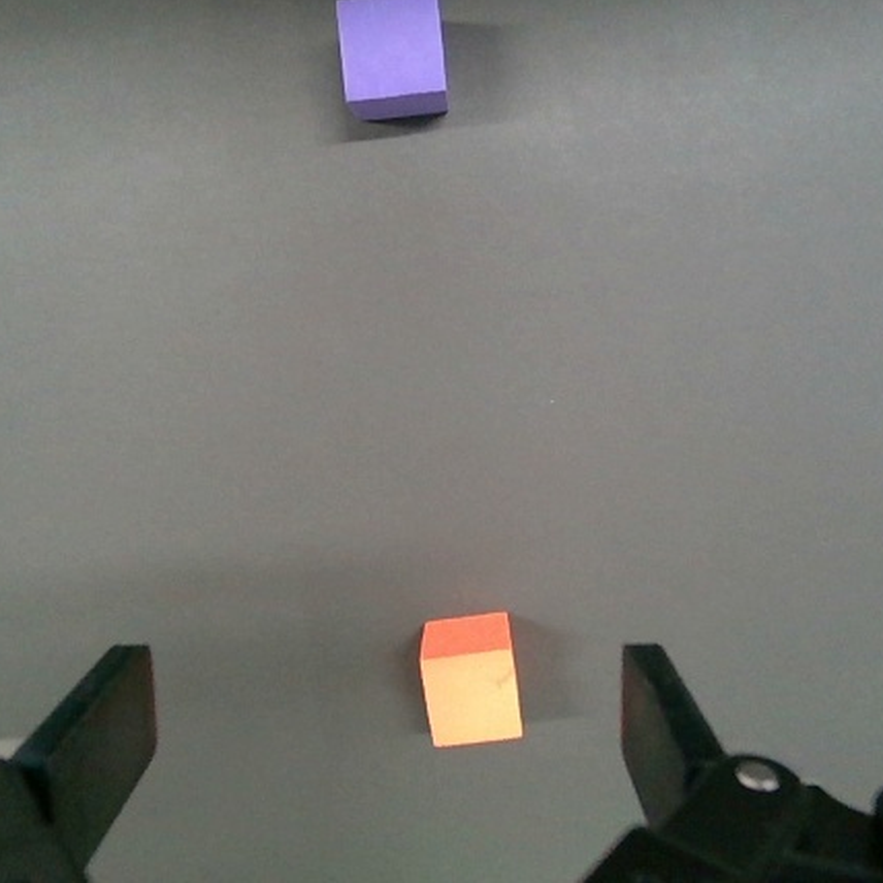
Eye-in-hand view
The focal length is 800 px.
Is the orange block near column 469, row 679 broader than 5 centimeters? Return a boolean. true
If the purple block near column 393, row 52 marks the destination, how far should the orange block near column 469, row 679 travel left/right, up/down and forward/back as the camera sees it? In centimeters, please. left 4.8 centimeters / up 39.3 centimeters / back 4.8 centimeters
